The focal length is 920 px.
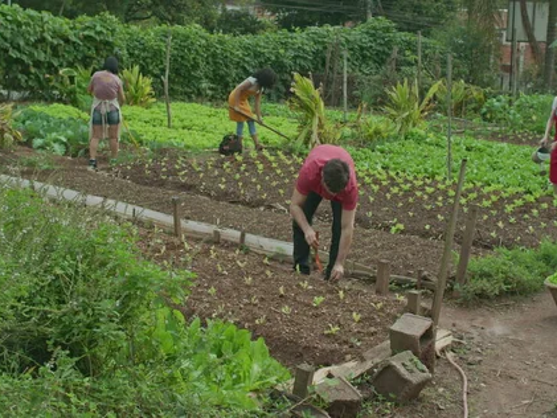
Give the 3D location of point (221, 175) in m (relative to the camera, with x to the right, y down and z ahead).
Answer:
(-0.76, -0.45, 12.39)

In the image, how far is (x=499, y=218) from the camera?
34.7 feet

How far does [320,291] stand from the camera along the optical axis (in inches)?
277

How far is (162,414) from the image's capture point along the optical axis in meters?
4.07

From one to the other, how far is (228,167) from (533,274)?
18.4 ft

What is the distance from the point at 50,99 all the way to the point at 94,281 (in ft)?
56.4

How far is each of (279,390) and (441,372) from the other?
62.0 inches

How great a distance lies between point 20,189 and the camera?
18.4 ft

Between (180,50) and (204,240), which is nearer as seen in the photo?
(204,240)

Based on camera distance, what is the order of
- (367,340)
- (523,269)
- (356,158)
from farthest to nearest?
(356,158), (523,269), (367,340)

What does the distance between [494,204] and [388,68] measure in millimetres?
14510

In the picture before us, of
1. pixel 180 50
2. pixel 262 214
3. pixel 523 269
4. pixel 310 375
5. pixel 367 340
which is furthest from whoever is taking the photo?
pixel 180 50

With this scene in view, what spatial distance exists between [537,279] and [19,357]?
5.43m

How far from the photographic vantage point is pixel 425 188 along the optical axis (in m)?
12.0

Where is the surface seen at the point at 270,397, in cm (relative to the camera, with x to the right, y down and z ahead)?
(-4, 103, 503)

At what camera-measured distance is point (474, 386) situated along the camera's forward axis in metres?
6.06

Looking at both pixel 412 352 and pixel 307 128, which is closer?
pixel 412 352

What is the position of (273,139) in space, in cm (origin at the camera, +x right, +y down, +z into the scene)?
(-9, -122, 1622)

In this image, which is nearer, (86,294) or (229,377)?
(86,294)

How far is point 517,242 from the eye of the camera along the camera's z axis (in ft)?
31.5

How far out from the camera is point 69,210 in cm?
524

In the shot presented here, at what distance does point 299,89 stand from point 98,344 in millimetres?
11744

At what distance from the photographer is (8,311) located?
3547mm
